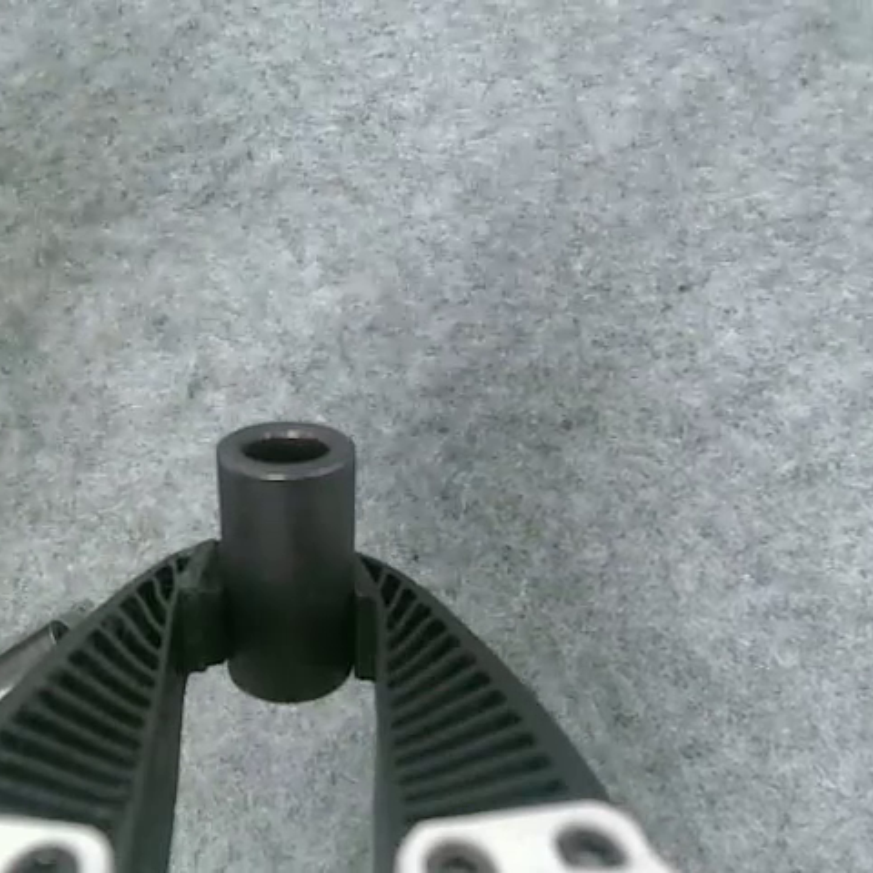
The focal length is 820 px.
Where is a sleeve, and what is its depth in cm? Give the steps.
Position in the image: (288, 546)
Endpoints: (286, 422), (286, 702)
Apparent size = 702 - 422 = 280 px
True size ≈ 4.1 cm
Distance = focal length × true size / apparent size = 820 × 4.1 / 280 = 12.0 cm
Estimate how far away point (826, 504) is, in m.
0.218
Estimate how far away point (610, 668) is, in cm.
21.0
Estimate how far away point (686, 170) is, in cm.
25.6
